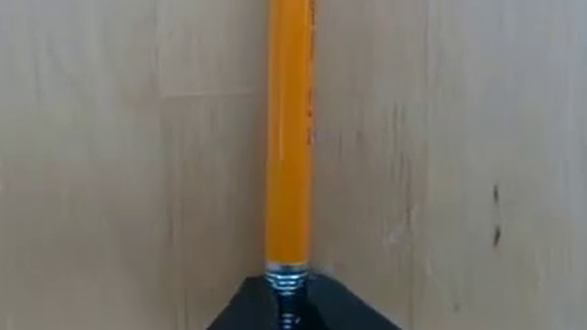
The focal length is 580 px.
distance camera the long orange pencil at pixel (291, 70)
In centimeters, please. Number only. 9.0
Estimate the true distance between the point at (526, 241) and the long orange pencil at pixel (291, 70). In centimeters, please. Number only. 4.7
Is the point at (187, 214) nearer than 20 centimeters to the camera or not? yes
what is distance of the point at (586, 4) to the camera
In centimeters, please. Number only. 9.4
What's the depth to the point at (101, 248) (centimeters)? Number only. 9.0
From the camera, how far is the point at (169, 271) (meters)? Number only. 0.092
